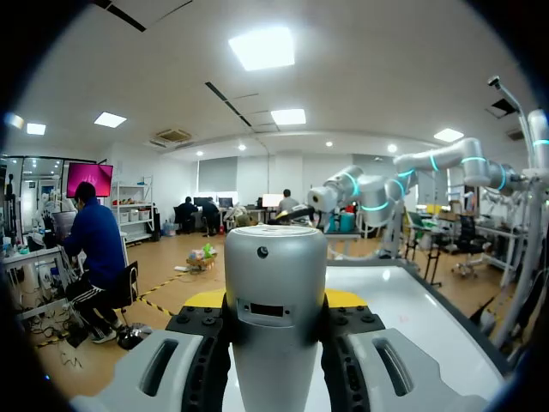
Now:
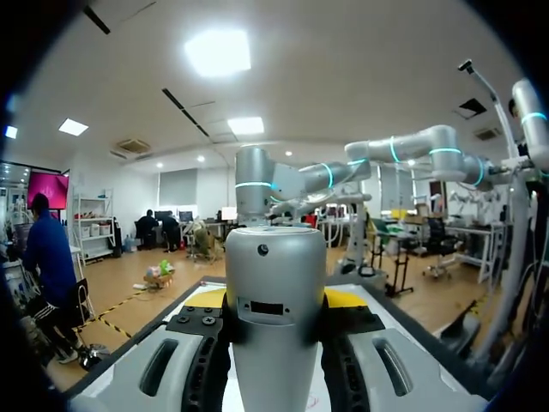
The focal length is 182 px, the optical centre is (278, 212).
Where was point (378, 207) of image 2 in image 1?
[414, 201]
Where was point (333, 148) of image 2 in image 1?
[372, 140]
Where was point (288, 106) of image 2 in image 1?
[330, 98]
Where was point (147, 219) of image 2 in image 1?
[185, 205]
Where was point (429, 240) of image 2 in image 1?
[460, 238]
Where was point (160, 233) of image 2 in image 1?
[200, 218]
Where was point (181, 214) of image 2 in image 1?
[221, 200]
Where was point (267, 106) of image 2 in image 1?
[309, 99]
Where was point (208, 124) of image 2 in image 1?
[251, 115]
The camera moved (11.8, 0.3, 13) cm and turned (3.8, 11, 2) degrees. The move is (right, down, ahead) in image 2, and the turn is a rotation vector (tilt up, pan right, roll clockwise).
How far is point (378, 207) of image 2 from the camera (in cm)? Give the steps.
Same point in image 1: (414, 201)
Lens distortion: too large to triangulate
Depth by eye ≈ 456.5 cm
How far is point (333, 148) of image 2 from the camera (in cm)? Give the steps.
Same point in image 1: (372, 140)
Lens distortion: too large to triangulate
Depth by eye ≈ 415.2 cm
